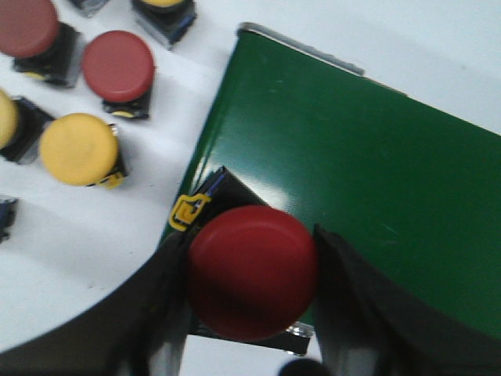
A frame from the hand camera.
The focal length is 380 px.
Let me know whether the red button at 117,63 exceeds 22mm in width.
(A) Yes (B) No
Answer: A
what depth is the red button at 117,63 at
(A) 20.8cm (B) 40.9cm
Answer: A
